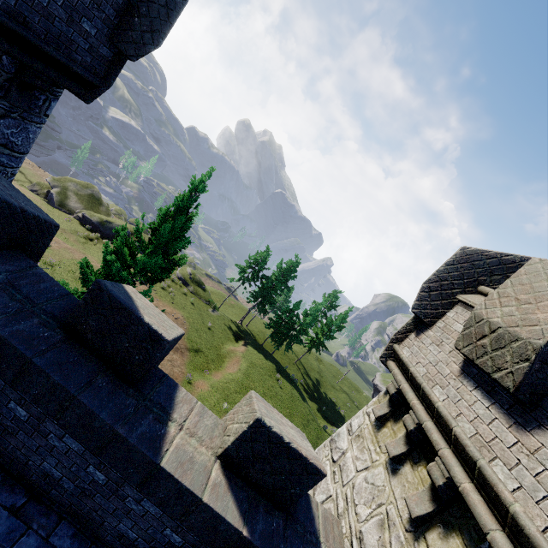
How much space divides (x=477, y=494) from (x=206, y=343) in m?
30.7

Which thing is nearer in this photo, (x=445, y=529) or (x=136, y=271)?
(x=445, y=529)

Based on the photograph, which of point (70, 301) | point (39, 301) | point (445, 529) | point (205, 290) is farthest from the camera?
point (205, 290)

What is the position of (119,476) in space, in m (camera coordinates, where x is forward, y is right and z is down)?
(3.59, -2.02, 2.65)

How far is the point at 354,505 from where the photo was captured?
4.86 metres

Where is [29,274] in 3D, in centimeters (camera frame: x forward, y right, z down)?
(435, -388, 1)

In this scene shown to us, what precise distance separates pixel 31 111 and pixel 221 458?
7.80 m

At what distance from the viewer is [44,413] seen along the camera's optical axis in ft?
11.6

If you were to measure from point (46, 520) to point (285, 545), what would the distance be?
3.24m

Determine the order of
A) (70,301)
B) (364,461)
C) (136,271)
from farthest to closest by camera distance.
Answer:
(136,271) → (364,461) → (70,301)

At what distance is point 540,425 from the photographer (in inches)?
121

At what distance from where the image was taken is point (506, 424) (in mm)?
3373

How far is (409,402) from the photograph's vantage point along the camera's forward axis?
196 inches

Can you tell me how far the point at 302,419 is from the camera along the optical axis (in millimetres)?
29531

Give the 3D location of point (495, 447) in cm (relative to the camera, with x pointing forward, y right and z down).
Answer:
(329, 266, 208)

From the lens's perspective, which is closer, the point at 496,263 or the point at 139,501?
the point at 139,501

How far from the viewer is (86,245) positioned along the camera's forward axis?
1404 inches

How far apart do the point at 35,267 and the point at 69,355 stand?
6.07 feet

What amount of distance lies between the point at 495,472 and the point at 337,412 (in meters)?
44.9

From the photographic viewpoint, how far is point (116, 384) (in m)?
3.91

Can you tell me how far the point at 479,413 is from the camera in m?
3.73

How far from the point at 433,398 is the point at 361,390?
195ft

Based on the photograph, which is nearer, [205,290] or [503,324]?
[503,324]
